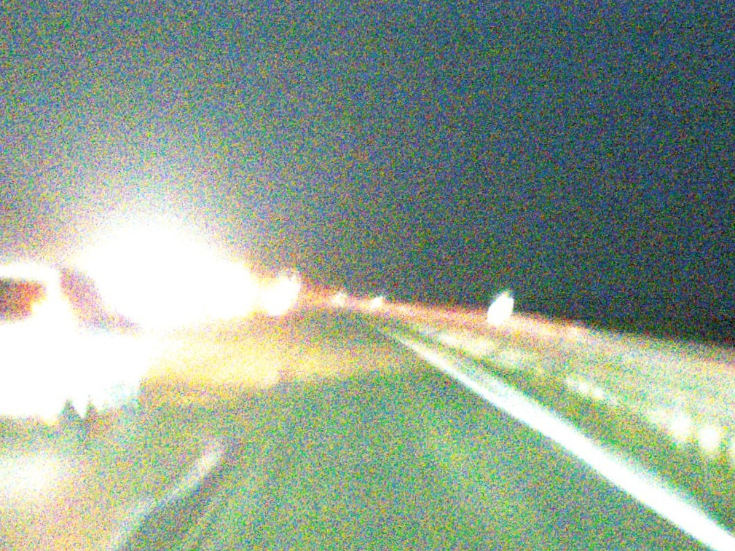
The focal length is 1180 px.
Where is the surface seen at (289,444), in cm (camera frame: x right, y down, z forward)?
(-80, 166, 1211)

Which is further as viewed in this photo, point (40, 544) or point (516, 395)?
point (516, 395)

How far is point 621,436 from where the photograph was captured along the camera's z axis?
12999mm

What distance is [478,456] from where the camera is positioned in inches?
434

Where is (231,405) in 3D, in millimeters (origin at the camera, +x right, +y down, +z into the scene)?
(-1853, 1680, 15986)

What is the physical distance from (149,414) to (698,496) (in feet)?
25.1

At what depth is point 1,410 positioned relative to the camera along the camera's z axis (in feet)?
34.8

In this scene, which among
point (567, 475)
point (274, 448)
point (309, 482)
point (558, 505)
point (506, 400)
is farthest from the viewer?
point (506, 400)

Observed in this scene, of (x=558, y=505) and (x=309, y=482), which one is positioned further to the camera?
(x=309, y=482)

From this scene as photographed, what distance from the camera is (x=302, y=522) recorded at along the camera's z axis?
796 centimetres

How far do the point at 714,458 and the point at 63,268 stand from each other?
6.68m

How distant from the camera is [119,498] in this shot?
28.9ft

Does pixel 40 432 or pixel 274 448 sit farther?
pixel 274 448

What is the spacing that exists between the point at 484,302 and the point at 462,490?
16.5 m

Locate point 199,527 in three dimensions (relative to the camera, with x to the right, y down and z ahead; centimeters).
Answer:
(-109, 156, 766)

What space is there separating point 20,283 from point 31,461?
156 cm

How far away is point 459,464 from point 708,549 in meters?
3.73

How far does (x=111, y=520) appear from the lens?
8.02 meters

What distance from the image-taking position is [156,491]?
896 cm

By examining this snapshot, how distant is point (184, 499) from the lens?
29.5 feet

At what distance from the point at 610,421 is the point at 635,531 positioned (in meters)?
6.28

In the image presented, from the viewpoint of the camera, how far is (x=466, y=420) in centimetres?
1449

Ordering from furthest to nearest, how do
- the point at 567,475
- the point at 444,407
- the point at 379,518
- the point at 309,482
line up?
the point at 444,407, the point at 567,475, the point at 309,482, the point at 379,518
